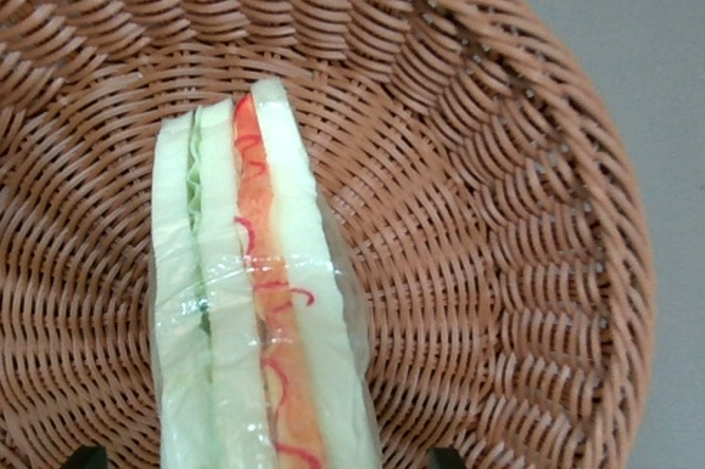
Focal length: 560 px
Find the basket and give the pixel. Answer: (483, 187)
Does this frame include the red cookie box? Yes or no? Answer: No
